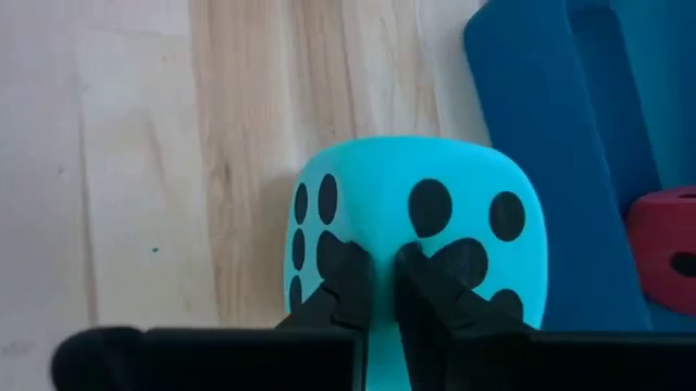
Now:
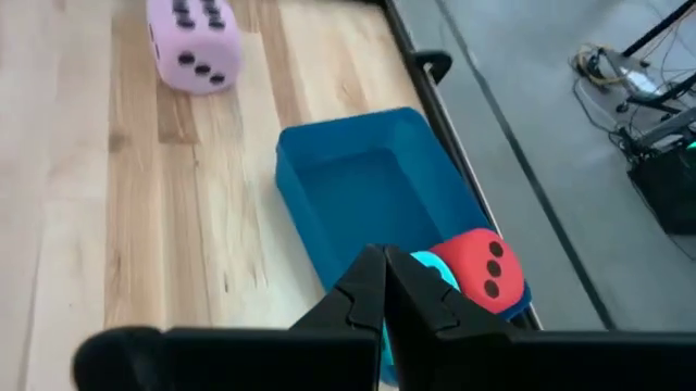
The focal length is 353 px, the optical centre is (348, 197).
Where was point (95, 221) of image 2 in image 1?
[175, 81]
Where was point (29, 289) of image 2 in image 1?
[77, 211]
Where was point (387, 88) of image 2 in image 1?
out of view
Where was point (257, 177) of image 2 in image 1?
[436, 31]
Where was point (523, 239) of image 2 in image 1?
hidden
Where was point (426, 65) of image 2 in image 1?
out of view
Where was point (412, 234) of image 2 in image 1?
[627, 159]
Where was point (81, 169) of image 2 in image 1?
out of view
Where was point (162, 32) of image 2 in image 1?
out of view
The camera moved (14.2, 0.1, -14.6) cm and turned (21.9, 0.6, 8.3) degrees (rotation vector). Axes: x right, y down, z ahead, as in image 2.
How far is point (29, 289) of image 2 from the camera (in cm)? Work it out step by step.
Match in image 1: (77, 211)
Lens distortion: small
Corrected for the turn = (77, 211) rotated by (-21.9, -0.6, -8.3) degrees = (54, 403)
Disparity in y = 403 − 289 = 114 px
Pixels from centre = 403 − 197 = 206 px
Depth = (focal length × move down − pixels from centre × move ahead) / disparity = (353 × 0.1 − 206 × (-14.6)) / 114 = (35.3 − (-3007.6)) / 114 = 3042.9 / 114 = 26.7 cm
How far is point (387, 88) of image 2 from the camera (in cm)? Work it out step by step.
Match in image 1: out of view, so can't triangulate
Estimated depth ≈ 53.0 cm
